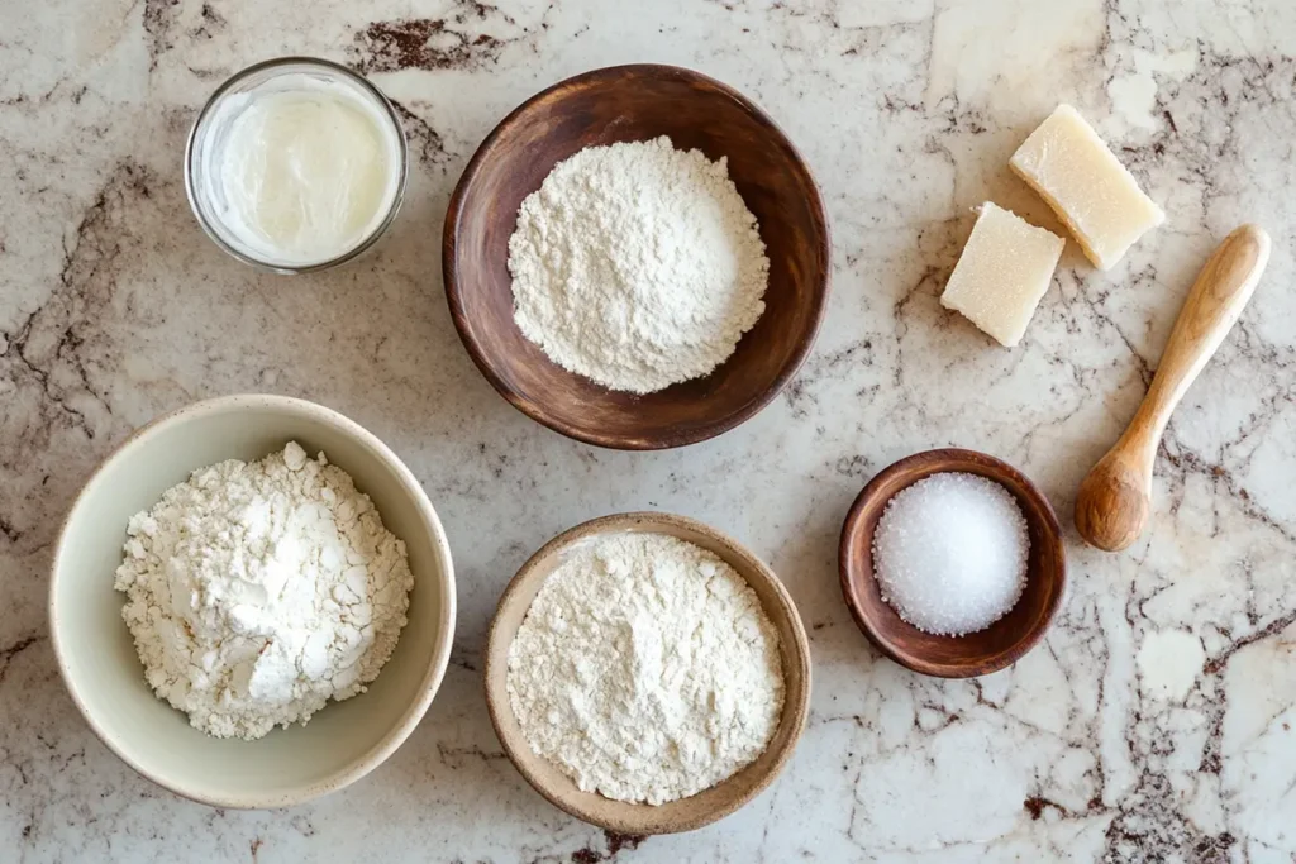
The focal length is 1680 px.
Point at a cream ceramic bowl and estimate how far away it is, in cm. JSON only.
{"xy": [119, 663], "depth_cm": 61.1}
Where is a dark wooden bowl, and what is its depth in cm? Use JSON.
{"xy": [610, 124], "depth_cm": 64.3}
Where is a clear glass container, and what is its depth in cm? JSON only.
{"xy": [218, 158], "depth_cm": 63.6}
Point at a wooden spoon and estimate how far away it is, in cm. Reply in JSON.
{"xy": [1177, 371], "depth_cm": 66.0}
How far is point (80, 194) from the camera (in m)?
0.658
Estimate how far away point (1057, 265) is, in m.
0.671
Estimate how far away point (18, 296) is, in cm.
65.8
